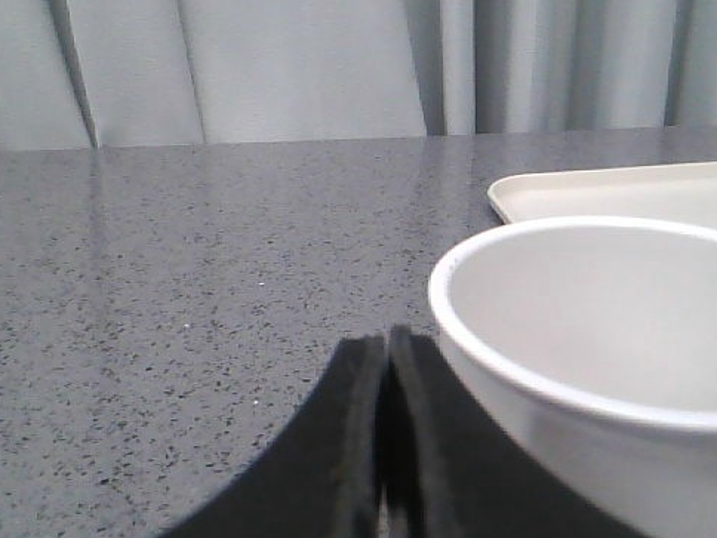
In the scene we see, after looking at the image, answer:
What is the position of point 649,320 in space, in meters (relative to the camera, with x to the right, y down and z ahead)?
(0.081, 0.014, 0.202)

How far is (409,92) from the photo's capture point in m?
0.575

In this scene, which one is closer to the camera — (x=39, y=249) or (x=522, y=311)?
(x=522, y=311)

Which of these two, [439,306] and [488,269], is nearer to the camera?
[439,306]

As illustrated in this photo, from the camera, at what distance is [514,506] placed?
67 mm

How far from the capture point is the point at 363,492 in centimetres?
7.1

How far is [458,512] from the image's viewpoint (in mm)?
66

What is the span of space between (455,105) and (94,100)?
0.924 feet

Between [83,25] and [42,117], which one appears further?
[42,117]

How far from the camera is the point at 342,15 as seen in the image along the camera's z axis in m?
0.542

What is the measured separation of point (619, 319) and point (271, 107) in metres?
0.421

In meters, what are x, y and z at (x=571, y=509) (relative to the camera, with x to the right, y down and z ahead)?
(0.019, 0.021, 0.066)

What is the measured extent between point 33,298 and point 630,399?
275 mm

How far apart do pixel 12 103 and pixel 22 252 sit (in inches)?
8.22

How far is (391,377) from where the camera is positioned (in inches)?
3.94

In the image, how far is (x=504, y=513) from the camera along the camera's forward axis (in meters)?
0.066

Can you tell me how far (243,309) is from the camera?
0.338 meters

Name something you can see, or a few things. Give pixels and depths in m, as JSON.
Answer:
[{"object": "white mug", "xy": [651, 383], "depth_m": 0.204}]
